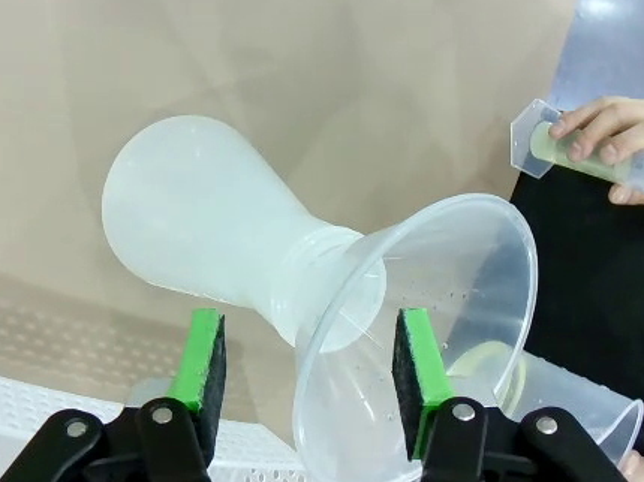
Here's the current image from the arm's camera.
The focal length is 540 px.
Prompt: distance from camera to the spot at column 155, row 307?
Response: It's 33.5 cm away.

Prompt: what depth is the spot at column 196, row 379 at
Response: It's about 11.8 cm away.

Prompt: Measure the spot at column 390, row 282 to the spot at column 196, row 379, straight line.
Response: approx 10.1 cm

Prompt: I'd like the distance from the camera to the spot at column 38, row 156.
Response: Approximately 26.9 cm.

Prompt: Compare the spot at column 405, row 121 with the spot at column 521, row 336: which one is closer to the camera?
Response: The spot at column 521, row 336 sits closer.

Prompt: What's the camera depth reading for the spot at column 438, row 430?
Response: The spot at column 438, row 430 sits about 9.9 cm away.

